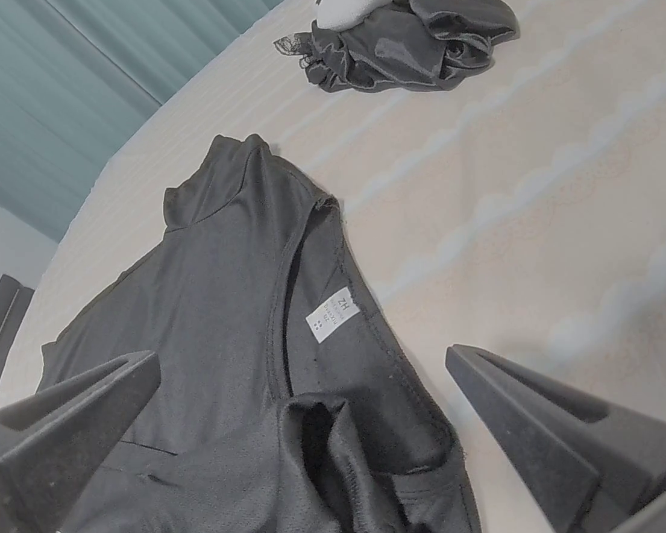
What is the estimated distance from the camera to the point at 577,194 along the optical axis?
141 mm

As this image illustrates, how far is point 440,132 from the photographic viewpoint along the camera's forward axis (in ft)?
0.696

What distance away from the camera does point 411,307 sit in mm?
171

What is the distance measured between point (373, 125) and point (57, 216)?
8.776 ft

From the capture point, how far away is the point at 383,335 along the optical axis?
16.7 cm

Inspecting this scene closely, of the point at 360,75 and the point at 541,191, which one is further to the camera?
the point at 360,75

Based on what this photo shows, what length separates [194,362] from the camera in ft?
0.772

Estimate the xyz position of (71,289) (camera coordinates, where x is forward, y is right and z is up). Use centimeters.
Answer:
(55.4, -56.3, -7.7)

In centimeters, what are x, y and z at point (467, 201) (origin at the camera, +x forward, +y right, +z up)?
(17.9, 8.1, 3.6)

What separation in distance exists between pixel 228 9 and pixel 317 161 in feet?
4.636

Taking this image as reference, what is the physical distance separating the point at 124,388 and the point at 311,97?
1.218 feet

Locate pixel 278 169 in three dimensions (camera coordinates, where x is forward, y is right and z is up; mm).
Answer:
(284, -51, 91)

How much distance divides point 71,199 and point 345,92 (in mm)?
2400

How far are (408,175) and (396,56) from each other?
125 mm

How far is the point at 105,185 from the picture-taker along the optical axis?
3.096 ft

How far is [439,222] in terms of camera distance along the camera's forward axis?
184 millimetres

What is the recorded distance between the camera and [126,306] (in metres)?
0.345

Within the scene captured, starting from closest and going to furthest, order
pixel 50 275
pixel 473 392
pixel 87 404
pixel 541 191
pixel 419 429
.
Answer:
pixel 87 404, pixel 473 392, pixel 419 429, pixel 541 191, pixel 50 275

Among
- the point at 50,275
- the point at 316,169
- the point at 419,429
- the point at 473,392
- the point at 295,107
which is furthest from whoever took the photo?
the point at 50,275

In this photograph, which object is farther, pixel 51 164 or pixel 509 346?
pixel 51 164

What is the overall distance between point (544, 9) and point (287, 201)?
0.302m

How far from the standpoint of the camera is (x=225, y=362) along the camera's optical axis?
0.220 m

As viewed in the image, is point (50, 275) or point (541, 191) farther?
point (50, 275)
